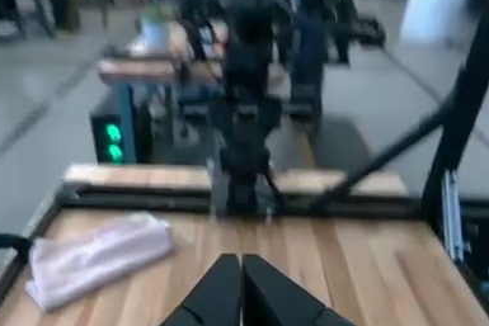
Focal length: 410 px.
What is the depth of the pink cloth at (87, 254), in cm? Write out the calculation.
True size ≈ 24.5 cm
Endpoints: (27, 282), (163, 220)
Apparent size = √((163 - 27)² + (282 - 220)²) = 149 px
Distance from the camera = focal length · true size / apparent size = 410 · 24.5 / 149 = 67.4 cm
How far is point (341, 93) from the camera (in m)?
3.886
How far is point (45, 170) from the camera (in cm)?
272.2
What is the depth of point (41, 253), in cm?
69.1
